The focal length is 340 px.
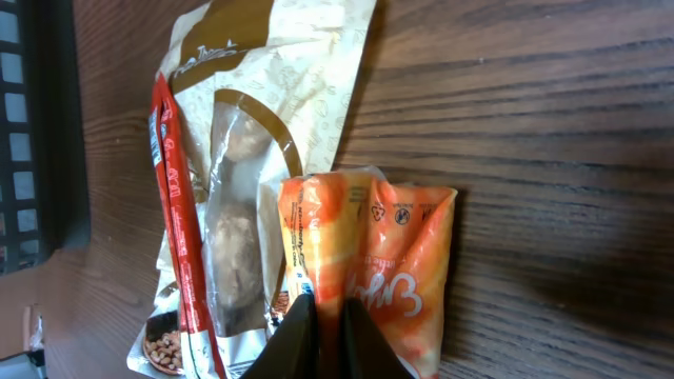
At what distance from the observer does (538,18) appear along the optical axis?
3.75 inches

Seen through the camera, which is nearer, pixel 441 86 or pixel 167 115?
pixel 441 86

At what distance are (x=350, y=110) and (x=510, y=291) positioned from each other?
0.09 meters

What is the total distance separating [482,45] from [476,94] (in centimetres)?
1.5

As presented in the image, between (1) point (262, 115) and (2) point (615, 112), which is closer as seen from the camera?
(2) point (615, 112)

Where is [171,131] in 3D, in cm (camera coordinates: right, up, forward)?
(-7.8, 2.7, 16.3)

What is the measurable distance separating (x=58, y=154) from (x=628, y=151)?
0.45 meters

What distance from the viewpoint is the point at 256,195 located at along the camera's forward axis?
0.14 meters

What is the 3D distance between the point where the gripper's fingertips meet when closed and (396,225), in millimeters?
30

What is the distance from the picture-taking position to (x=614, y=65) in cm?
8.6

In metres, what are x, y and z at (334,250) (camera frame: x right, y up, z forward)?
(0.000, -0.015, 0.085)

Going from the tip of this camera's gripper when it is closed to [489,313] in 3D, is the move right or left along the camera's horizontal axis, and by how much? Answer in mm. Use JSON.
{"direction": "right", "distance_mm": 50}

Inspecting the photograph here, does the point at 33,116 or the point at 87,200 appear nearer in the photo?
the point at 33,116

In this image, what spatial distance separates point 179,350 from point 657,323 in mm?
212

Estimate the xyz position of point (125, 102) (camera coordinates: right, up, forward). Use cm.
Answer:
(-17.4, 7.1, 28.3)

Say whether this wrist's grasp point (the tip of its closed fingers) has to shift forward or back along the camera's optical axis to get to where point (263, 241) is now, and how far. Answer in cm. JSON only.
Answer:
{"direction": "forward", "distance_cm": 4.8}

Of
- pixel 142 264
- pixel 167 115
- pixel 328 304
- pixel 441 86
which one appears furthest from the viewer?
pixel 142 264

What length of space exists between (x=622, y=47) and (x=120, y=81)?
330 millimetres

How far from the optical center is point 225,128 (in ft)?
0.44

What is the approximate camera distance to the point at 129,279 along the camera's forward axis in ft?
1.02

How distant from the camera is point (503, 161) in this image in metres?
0.10

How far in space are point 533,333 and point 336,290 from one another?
0.06 metres

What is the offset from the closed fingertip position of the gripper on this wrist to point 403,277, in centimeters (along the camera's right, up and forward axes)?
(2.1, 0.8, 0.6)

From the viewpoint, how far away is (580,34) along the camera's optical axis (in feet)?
0.29

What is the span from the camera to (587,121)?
90 mm

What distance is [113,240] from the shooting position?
32.9cm

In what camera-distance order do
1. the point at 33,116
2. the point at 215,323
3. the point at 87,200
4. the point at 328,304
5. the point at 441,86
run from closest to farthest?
the point at 328,304
the point at 441,86
the point at 215,323
the point at 33,116
the point at 87,200
